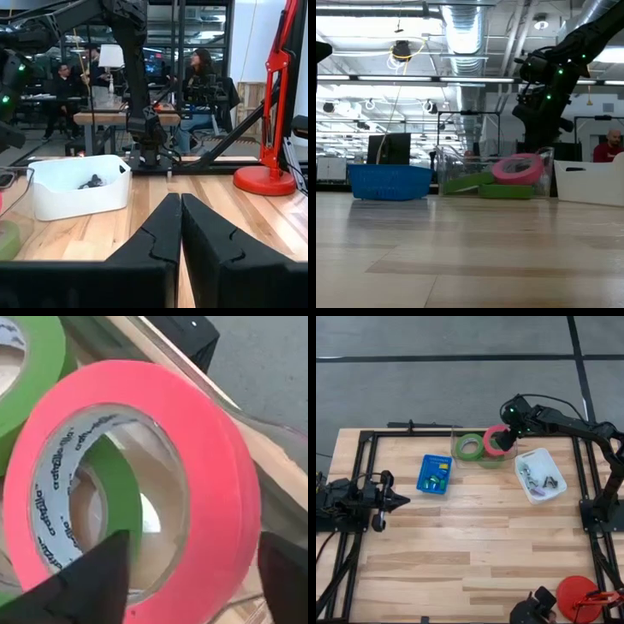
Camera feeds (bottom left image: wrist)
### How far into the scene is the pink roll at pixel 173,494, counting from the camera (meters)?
0.184

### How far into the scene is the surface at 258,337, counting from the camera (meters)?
1.164

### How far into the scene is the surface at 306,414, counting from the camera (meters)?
1.103

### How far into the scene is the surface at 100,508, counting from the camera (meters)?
0.180

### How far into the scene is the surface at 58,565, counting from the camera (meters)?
0.153

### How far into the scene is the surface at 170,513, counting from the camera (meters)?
0.180

